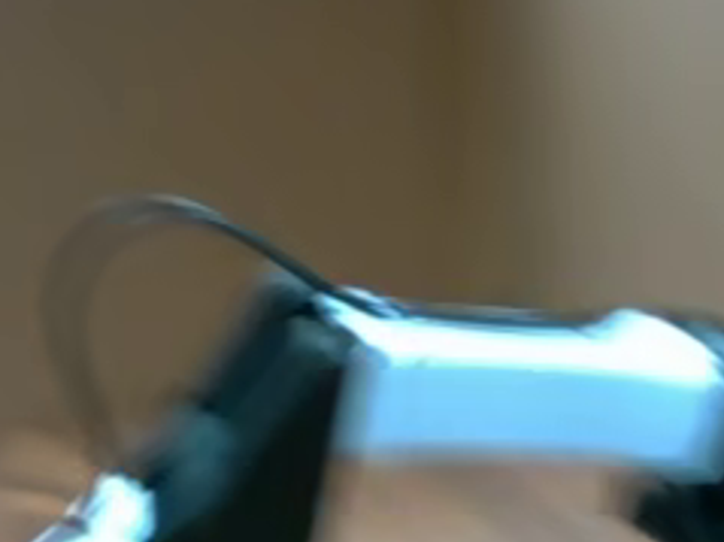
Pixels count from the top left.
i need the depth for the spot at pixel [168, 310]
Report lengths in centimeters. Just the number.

102.7

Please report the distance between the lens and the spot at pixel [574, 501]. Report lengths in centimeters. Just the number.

85.3

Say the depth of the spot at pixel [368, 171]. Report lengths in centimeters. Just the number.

104.3

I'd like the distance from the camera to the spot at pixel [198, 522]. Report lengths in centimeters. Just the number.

38.8

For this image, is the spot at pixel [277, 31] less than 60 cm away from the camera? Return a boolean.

false

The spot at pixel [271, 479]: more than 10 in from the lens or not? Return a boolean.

true

